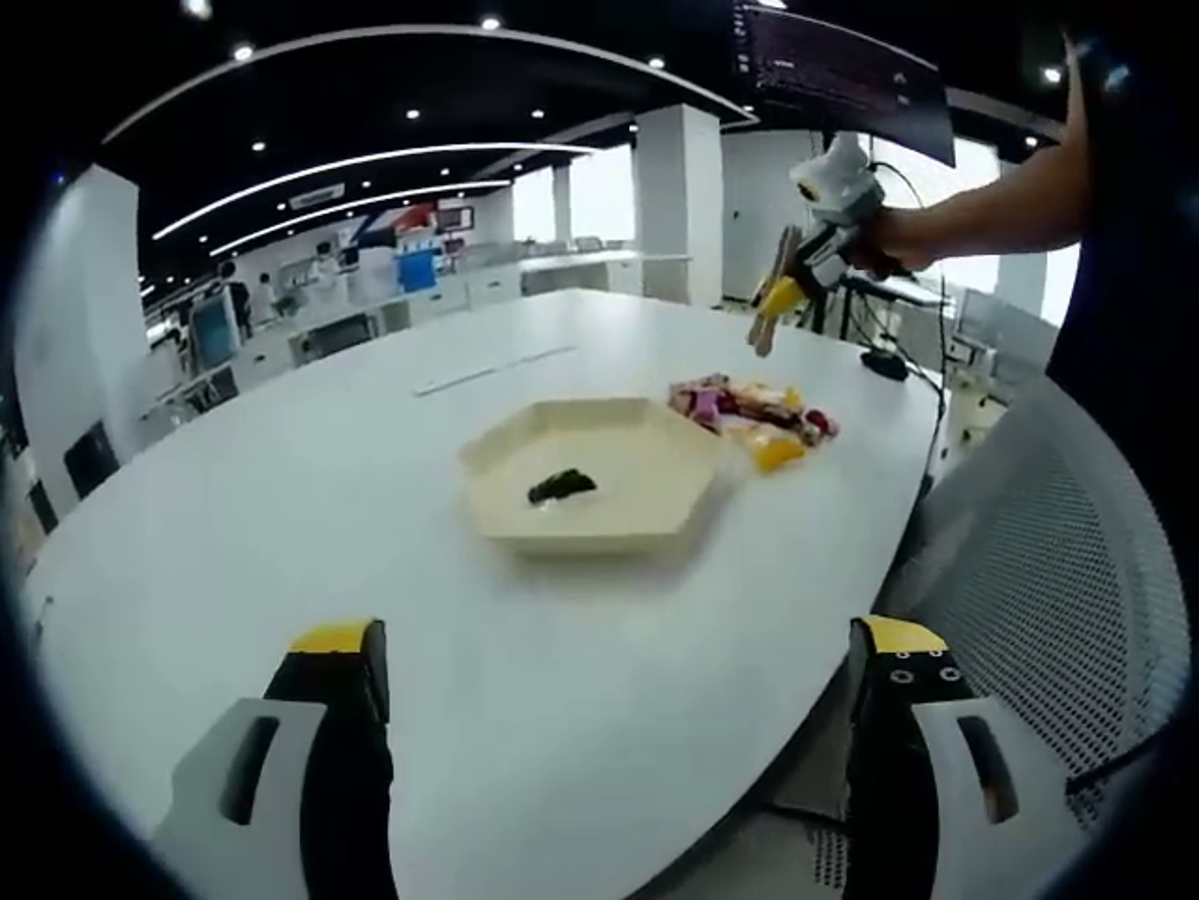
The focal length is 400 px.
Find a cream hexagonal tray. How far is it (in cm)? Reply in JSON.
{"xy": [651, 460], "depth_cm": 35.0}
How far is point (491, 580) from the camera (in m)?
0.241
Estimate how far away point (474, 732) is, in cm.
15.1
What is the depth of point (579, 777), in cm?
13.4
